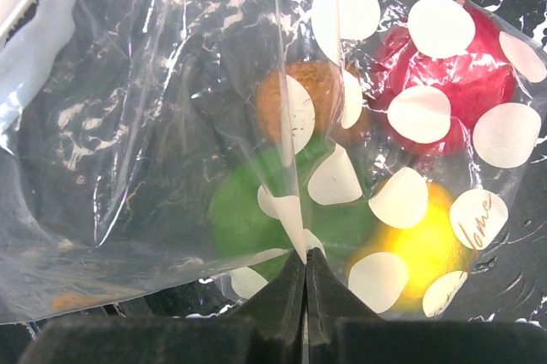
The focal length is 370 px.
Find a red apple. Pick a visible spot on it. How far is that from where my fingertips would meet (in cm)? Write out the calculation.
Where the fingertips would meet: pixel (305, 254), depth ≈ 14.9 cm
Red apple: pixel (472, 75), depth ≈ 16.1 cm
Forward = object depth − fingertip depth = 16.1 − 14.9 = 1.2 cm
Right of the fingertips ≈ 7.3 cm
Down from the fingertips ≈ -7.7 cm
Distance = √(forward² + right² + down²) = √(1.2² + 7.3² + (-7.7)²) = 10.7 cm
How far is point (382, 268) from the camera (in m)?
0.162
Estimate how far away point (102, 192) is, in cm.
26.7
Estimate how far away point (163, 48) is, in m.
0.251
